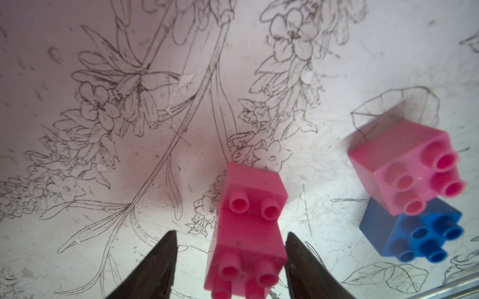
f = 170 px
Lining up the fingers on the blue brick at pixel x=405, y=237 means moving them 9.5 centimetres to the right and 0.5 centimetres up.
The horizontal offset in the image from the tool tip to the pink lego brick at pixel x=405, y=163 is 7.8 centimetres to the right.
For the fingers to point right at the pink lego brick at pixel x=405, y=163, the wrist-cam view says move up.
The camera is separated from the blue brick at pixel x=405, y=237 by 9.2 centimetres.
